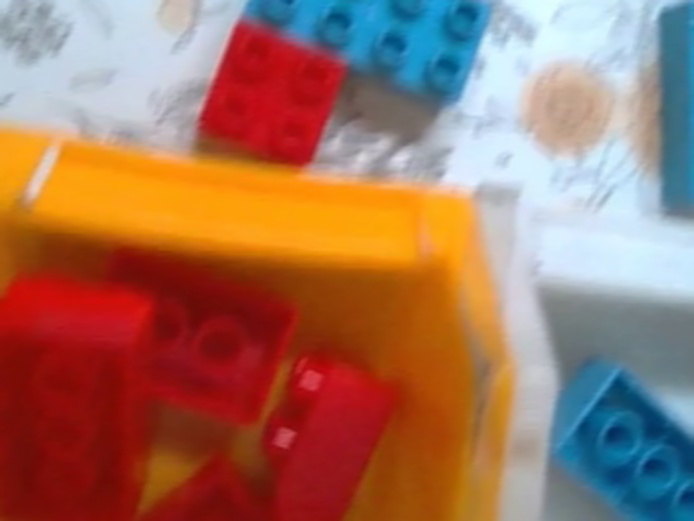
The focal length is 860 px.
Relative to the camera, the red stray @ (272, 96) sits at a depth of 22.7 cm.
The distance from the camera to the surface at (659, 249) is 22.9 cm.
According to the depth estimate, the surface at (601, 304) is 26.4 cm from the camera.
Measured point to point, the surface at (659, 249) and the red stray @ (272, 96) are 11.4 cm apart.
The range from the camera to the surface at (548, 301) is 26.1 cm.
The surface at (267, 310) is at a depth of 22.9 cm.
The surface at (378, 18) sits 22.9 cm from the camera.
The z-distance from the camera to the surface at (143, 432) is 21.6 cm.
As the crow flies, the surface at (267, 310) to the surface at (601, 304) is 10.7 cm.
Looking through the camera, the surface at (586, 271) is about 21.8 cm away.
